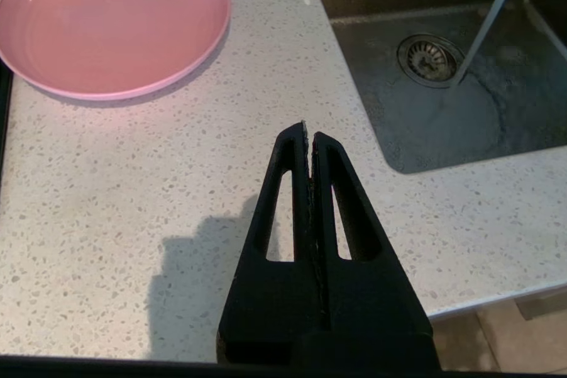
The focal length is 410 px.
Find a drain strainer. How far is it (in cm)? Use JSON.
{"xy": [428, 55], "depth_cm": 68.7}
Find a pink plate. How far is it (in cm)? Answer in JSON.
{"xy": [112, 14], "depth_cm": 37.6}
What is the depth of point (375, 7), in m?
0.69
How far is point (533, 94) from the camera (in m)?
0.65
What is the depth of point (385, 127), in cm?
59.8
